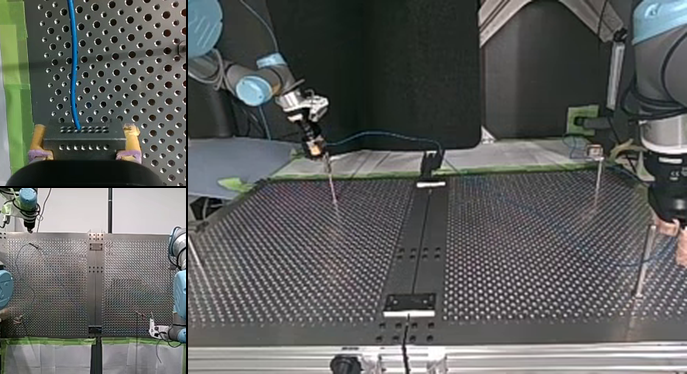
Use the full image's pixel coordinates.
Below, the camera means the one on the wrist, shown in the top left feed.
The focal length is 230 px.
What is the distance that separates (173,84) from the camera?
28.3 cm

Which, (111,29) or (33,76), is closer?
(111,29)

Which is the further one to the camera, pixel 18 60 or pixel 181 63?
pixel 18 60

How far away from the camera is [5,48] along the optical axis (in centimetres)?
31.7

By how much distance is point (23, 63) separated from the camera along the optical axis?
31.6 centimetres

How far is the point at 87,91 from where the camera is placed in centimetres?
31.2

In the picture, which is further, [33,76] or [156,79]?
[33,76]

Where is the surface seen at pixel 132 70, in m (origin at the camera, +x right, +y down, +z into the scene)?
(0.049, -0.028, 0.297)

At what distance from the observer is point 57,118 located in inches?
12.57

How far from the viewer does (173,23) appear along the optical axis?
0.278 metres

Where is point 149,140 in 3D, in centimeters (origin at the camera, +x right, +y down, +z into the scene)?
(7.2, 6.1, 30.0)

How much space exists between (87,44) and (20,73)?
0.333 ft

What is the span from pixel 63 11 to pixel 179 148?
225 mm

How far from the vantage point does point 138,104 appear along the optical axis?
29.5cm

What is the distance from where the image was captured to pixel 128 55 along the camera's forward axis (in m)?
0.288

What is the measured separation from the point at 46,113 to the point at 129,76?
4.88 inches

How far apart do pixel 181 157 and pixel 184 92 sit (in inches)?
3.24
